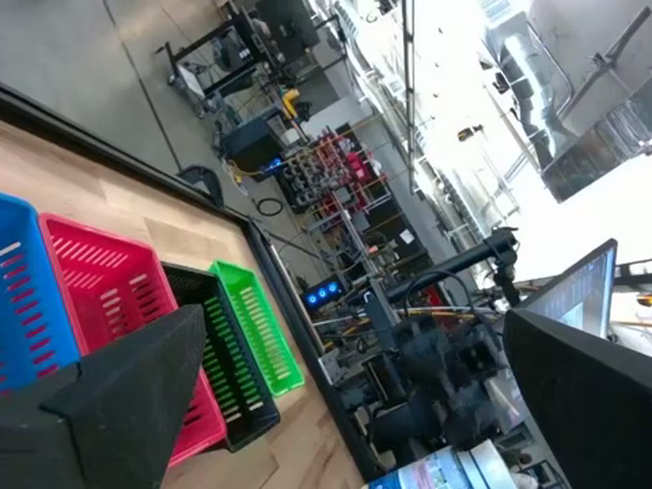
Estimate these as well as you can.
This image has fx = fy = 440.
Query: Depth order question: does pixel x=477, y=428 come after pixel x=68, y=49 going away from the camera?
Result: no
Query: Which is nearer to the camera, would you say: pixel x=63, y=197 or pixel x=124, y=40? Use a full sentence.
Result: Pixel x=63, y=197 and pixel x=124, y=40 differ in depth, and the closer of them is pixel x=63, y=197.
Query: Which is nearer in depth, pixel x=531, y=29 or pixel x=207, y=59? Use a full sentence.
Result: Checking pixel x=531, y=29 against pixel x=207, y=59, the one with less depth is pixel x=531, y=29.
Query: How far away from the viewer does pixel x=405, y=50 sit? [m] Use a full sentence.
Result: As far as I can tell, pixel x=405, y=50 is 3.35 metres from the camera.
Query: Pixel x=63, y=197 to pixel x=207, y=59, how far? [m] Tell me briefly.
Result: The Euclidean distance from pixel x=63, y=197 to pixel x=207, y=59 measures 3.08 metres.
